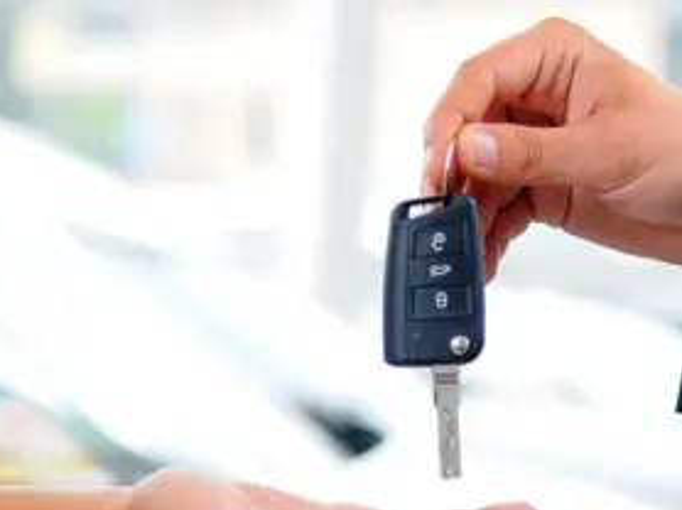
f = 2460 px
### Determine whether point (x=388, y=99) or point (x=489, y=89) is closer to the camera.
Point (x=489, y=89)

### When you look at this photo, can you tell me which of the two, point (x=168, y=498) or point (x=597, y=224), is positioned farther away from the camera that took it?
Point (x=597, y=224)

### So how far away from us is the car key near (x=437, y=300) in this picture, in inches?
~39.3 inches

